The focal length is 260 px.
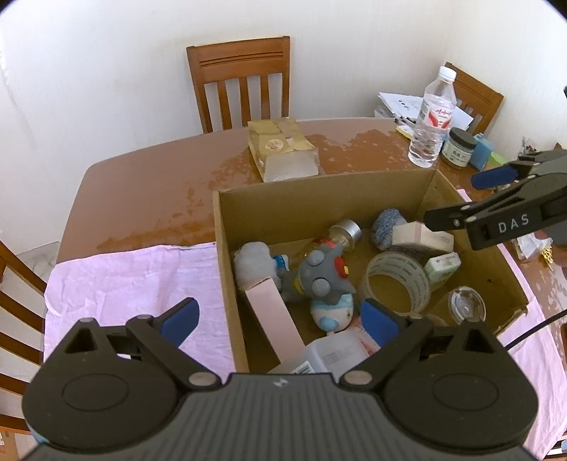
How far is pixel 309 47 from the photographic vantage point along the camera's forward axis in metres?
0.851

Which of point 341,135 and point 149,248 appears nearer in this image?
point 149,248

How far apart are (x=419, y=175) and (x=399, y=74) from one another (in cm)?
110.4

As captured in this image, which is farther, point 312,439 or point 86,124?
point 86,124

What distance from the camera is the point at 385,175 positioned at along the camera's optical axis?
11.40 inches

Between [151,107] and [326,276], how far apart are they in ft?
3.238

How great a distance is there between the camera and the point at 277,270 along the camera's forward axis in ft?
0.933

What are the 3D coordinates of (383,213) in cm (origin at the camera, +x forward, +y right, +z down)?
(32.8, 13.5, -3.4)

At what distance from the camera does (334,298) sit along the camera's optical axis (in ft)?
0.778

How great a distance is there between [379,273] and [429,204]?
128 millimetres

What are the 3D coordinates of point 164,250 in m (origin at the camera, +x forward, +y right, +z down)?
(0.331, -0.157, 0.015)

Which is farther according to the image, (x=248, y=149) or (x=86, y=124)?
(x=86, y=124)

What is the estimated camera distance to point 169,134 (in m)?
0.972

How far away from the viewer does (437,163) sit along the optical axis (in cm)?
50.5

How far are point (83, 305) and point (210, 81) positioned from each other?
2.757 feet

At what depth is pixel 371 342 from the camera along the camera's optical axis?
0.232 meters

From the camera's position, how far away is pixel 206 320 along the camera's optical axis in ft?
0.914

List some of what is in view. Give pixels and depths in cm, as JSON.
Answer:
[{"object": "table", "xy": [149, 184], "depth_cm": 42.3}]
